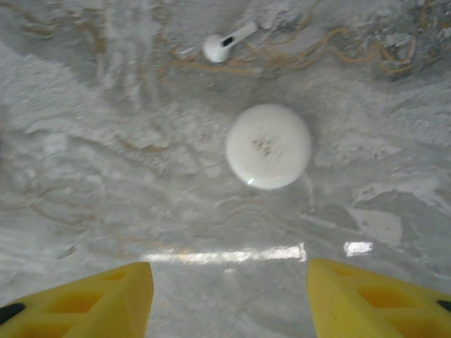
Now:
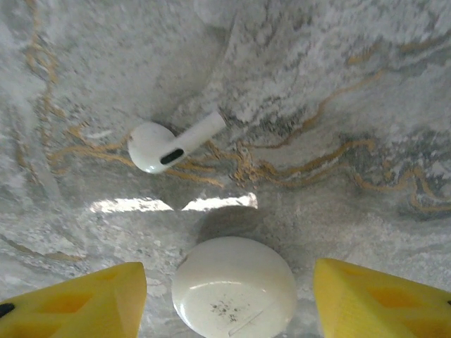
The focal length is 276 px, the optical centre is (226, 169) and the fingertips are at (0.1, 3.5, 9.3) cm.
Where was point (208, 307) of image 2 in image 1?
[249, 144]
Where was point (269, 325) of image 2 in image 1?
[293, 156]
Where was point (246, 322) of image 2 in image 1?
[277, 154]
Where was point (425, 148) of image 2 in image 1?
[378, 27]
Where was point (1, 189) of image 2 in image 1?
[125, 98]
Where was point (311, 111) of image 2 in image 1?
[304, 16]
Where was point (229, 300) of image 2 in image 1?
[264, 133]
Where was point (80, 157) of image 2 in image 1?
[174, 68]
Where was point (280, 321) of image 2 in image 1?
[301, 153]
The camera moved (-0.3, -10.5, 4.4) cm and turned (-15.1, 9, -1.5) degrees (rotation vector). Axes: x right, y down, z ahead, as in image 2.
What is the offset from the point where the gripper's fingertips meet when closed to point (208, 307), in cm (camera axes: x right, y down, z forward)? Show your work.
Same point in image 1: (249, 144)
Lens distortion: small
Without the rotation = (249, 144) rotated by (15.1, -9, 1.5) degrees = (207, 67)
Disparity in y = 67 - 307 = -240 px
Pixels from centre = 67 - 169 = -102 px
Depth = (focal length * move down - pixels from centre * move ahead) / disparity = (276 * (-10.5) - (-102) * 4.4) / (-240) = (-2898 - (-448.8)) / (-240) = -2449.2 / (-240) = 10.2 cm
Right of the camera = (x - centre x) * depth / focal length = (208 - 226) * 10.2 / 276 = -0.7 cm
Down from the camera = (y - centre y) * depth / focal length = (307 - 169) * 10.2 / 276 = 5.1 cm
Offset = (right, down, depth) - fingertips = (-0.7, 5.1, 10.2) - (0.1, 3.5, 9.3) = (-0.8, 1.6, 0.9) cm
Would the fingertips close on that exact spot? no
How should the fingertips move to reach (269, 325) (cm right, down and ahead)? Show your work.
Same point in image 1: (293, 156)
Lens distortion: small
Without the rotation = (293, 156) rotated by (15.1, -9, 1.5) degrees = (252, 83)
Disparity in y = 83 - 325 = -242 px
Pixels from centre = 83 - 169 = -86 px
Depth = (focal length * move down - pixels from centre * move ahead) / disparity = (276 * (-10.5) - (-86) * 4.4) / (-242) = (-2898 - (-378.4)) / (-242) = -2519.6 / (-242) = 10.4 cm
Right of the camera = (x - centre x) * depth / focal length = (269 - 226) * 10.4 / 276 = 1.6 cm
Down from the camera = (y - centre y) * depth / focal length = (325 - 169) * 10.4 / 276 = 5.9 cm
Offset = (right, down, depth) - fingertips = (1.6, 5.9, 10.4) - (0.1, 3.5, 9.3) = (1.5, 2.4, 1.1) cm
Would the fingertips close on that exact spot? no
